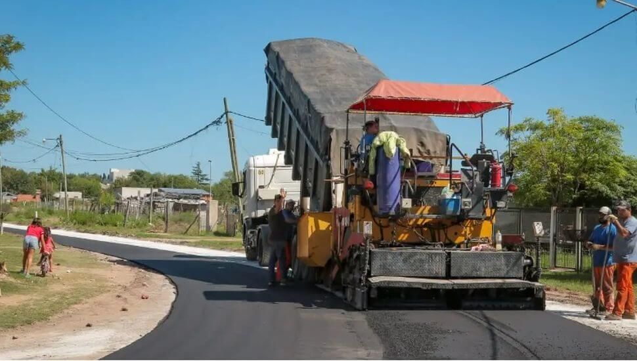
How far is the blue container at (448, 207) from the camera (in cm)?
1123.4
